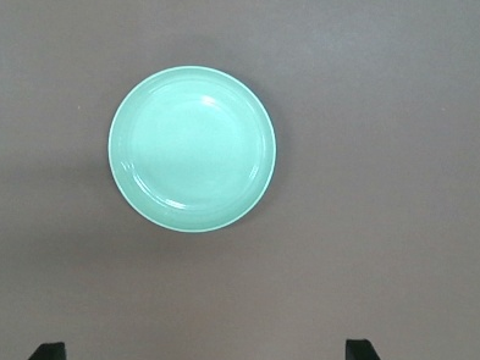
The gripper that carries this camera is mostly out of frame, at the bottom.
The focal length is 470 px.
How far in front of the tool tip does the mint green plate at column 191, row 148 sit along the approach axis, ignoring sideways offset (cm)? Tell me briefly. About 42.2 cm along the axis.
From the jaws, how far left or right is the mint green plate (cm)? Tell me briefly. About 4.2 cm to the left.
